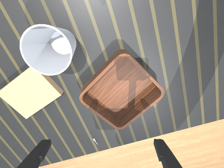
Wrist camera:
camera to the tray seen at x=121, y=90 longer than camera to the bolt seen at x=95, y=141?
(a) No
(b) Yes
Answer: a
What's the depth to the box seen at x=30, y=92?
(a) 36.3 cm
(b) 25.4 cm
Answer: a
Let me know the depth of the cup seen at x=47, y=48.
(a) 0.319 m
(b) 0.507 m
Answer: a
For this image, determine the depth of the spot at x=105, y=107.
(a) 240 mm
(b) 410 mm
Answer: b
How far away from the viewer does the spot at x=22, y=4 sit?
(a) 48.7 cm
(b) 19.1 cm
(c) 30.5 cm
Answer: c
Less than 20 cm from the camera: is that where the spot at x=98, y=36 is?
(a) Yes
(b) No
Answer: b
